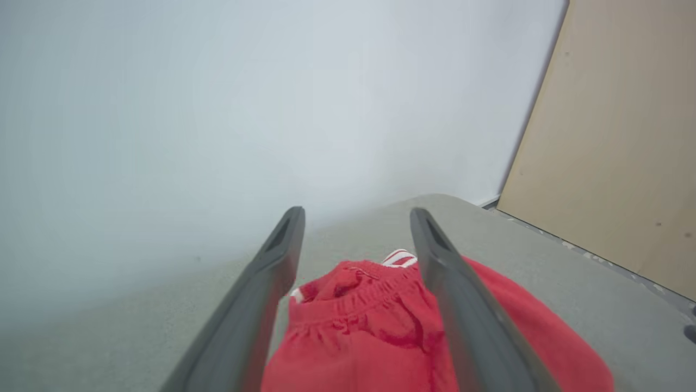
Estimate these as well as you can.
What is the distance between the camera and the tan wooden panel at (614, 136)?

861 mm

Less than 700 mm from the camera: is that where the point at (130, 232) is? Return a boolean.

true

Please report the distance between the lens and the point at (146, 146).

371 mm

